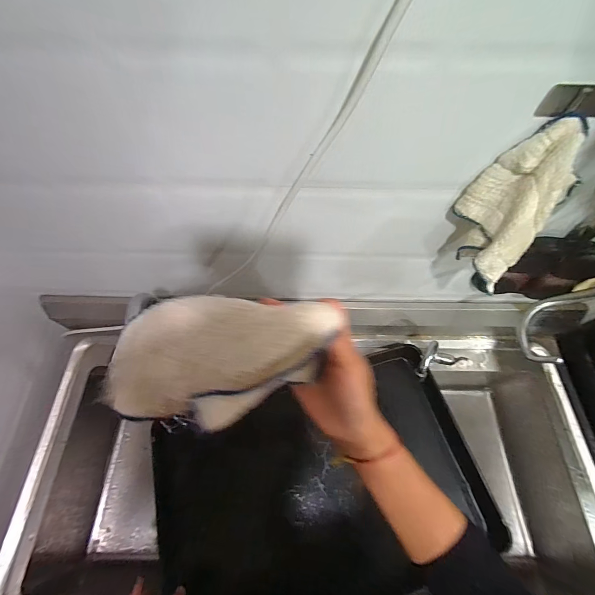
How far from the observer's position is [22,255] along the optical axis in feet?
2.402

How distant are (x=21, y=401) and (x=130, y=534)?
413 mm

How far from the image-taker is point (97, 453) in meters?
0.779

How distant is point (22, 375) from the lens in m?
0.737

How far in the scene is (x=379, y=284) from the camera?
66.1 centimetres

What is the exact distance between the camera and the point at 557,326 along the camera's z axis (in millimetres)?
707

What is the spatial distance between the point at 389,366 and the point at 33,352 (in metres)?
0.875

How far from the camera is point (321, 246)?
1.722 feet

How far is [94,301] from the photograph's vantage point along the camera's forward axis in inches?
31.07

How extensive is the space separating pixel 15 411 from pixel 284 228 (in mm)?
776

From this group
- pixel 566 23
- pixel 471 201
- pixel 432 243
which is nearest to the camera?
pixel 566 23

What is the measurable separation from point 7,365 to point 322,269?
75.3 centimetres

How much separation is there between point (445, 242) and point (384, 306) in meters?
0.211

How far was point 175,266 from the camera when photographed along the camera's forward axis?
66.3 cm

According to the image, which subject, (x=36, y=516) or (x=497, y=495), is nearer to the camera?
(x=36, y=516)

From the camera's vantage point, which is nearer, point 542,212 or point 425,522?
point 425,522

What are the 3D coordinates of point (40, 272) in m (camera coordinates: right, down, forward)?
(-0.658, -0.065, 0.787)

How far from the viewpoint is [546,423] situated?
0.696m

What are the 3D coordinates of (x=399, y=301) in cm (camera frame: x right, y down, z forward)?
(22.4, 1.0, 67.1)

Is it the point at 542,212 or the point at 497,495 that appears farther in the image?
the point at 497,495

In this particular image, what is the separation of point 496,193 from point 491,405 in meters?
0.729

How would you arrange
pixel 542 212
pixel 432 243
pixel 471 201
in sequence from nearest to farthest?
pixel 542 212 → pixel 471 201 → pixel 432 243

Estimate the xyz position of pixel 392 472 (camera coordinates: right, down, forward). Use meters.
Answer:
(0.088, 0.162, 0.285)
